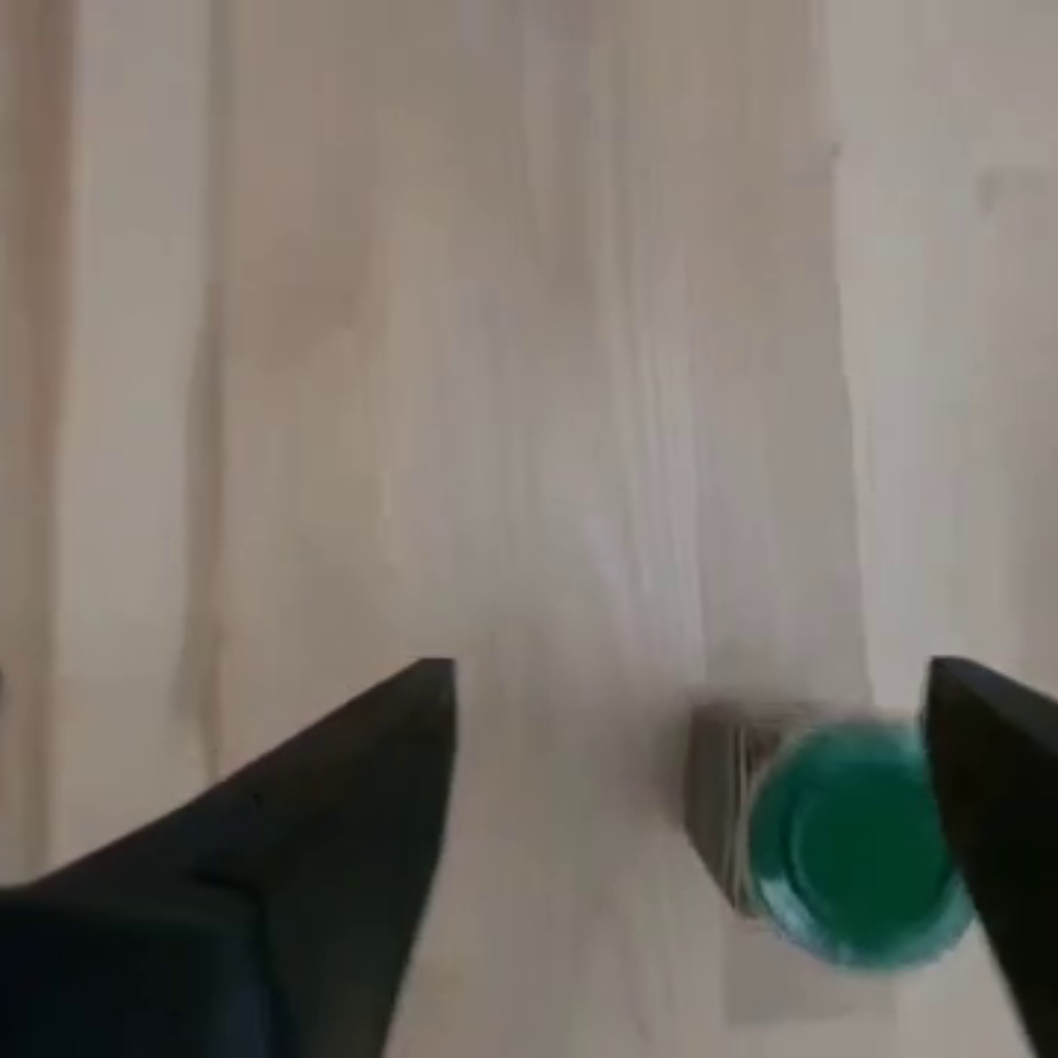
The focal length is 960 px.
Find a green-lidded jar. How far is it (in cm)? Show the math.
Position in the image: (812, 812)
Edge pixels: (828, 715), (828, 962)
Size in the image = 962 - 715 = 247 px
True size: about 4.3 cm
Depth = focal length * true size / size in the image = 960 * 4.3 / 247 = 16.7 cm
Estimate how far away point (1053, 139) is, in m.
0.30
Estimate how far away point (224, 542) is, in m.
0.28
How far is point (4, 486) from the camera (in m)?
0.28
